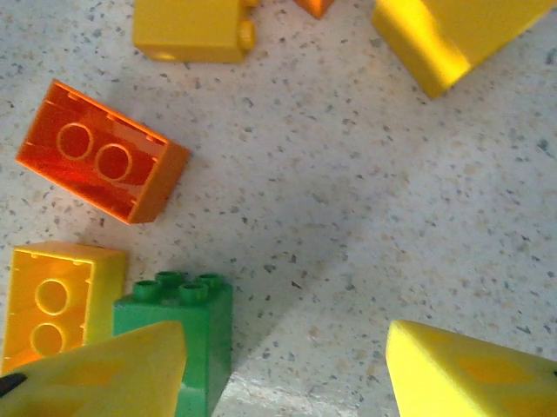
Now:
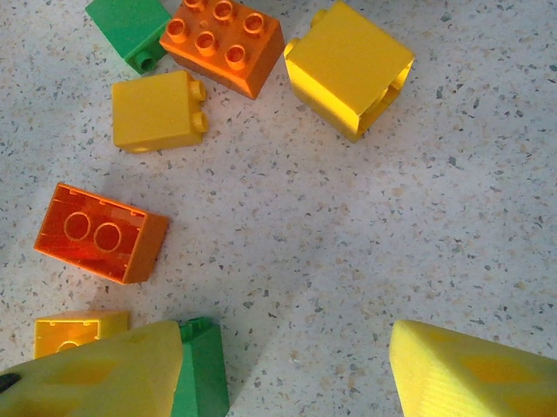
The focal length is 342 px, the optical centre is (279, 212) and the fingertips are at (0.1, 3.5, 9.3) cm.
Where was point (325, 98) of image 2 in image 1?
[422, 35]
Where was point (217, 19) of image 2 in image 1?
out of view
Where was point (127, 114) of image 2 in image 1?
[154, 5]
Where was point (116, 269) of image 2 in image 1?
[120, 204]
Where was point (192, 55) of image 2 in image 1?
out of view
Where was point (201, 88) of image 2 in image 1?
out of view
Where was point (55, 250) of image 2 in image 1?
[42, 166]
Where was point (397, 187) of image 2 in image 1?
[471, 164]
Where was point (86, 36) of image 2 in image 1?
out of view
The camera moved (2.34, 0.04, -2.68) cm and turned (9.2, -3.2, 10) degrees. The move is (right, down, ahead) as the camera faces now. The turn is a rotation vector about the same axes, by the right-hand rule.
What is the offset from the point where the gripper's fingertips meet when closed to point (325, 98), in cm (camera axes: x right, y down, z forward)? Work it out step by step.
In image 1: (422, 35)
Lens distortion: small
Without the rotation = (422, 35) rotated by (-9.2, 3.2, -10) degrees = (407, 75)
Disparity in x = 407 − 325 = 82 px
Pixels from centre = 407 − 279 = 128 px
Depth = (focal length × move right − pixels from centre × move ahead) ÷ disparity = (342 × 2.34 − 128 × (-2.68)) ÷ 82 = (800.28 − (-343.04)) ÷ 82 = 1143.32 ÷ 82 = 13.9 cm
Right of the camera = (x − centre x) × depth ÷ focal length = (325 − 279) × 13.9 ÷ 342 = 1.9 cm
Down from the camera = (y − centre y) × depth ÷ focal length = (98 − 212) × 13.9 ÷ 342 = -4.6 cm
From the fingertips = (right, down, depth) − fingertips = (1.9, -4.6, 13.9) − (0.1, 3.5, 9.3) = (1.8, -8.1, 4.6) cm
Between the fingers? no
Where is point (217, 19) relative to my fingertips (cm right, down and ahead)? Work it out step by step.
In image 1: out of view, so can't triangulate
Depth ≈ 15.0 cm
Right of the camera ≈ -2.8 cm
Down from the camera ≈ -8.6 cm
From the fingertips = (right, down, depth) − fingertips = (-2.8, -8.6, 15.0) − (0.1, 3.5, 9.3) = (-2.9, -12.1, 5.7) cm
Between the fingers? no
